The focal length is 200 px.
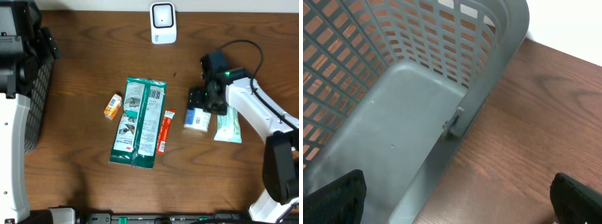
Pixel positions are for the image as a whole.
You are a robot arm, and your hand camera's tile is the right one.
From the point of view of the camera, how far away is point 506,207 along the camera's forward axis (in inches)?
15.07

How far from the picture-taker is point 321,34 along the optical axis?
0.311 metres

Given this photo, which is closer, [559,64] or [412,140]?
[412,140]

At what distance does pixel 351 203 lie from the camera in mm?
89

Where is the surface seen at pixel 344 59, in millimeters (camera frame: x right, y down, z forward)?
(-190, -93, 363)

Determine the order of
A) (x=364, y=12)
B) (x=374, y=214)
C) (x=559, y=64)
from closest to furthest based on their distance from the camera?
(x=364, y=12), (x=374, y=214), (x=559, y=64)

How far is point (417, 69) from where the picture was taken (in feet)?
1.536

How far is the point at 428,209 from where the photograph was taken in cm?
39.5

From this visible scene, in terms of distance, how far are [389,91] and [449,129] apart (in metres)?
0.345

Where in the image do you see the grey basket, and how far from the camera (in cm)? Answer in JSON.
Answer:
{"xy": [385, 93], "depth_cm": 46.4}

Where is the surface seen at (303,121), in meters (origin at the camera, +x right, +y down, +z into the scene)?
(-0.253, 0.015, 0.351)

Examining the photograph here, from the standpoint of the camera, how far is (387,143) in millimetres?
433

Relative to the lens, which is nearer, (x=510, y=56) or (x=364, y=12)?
(x=510, y=56)

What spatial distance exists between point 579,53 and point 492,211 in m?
0.413

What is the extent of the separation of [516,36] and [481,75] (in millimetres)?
53

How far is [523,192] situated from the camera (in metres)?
0.390

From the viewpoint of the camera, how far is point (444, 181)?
411 millimetres

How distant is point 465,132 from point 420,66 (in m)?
0.335
